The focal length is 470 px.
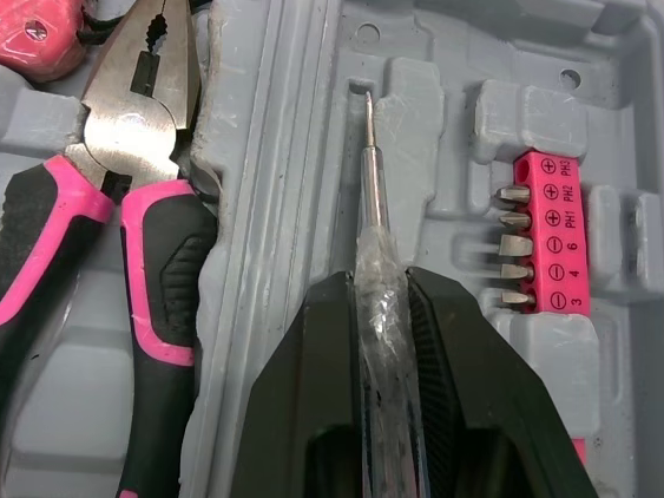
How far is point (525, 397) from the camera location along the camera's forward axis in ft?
0.211

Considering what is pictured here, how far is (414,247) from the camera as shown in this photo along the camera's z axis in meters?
0.117

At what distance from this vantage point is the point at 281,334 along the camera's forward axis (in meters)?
0.111

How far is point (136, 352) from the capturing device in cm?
10.6

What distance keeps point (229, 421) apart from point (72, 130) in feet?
0.270

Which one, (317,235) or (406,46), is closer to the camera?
(317,235)

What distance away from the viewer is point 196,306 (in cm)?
11.2

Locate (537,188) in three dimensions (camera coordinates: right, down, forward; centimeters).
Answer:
(5.7, -1.7, 12.7)

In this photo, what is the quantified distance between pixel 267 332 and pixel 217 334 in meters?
0.011

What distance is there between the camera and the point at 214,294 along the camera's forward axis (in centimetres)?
11.1

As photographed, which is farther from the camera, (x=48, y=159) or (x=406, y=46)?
(x=406, y=46)

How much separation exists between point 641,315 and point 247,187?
4.65 inches

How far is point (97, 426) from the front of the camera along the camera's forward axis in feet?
0.359

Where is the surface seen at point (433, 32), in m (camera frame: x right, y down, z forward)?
(0.032, -0.069, 0.146)

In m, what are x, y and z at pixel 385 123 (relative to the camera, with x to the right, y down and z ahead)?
(0.014, -0.034, 0.124)

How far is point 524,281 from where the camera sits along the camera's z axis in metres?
0.128

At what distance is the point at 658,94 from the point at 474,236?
0.073 m

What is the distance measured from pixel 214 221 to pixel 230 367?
0.117 ft

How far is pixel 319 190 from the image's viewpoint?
0.390 ft

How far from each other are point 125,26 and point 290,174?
0.189 feet

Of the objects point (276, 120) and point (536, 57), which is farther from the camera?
point (536, 57)
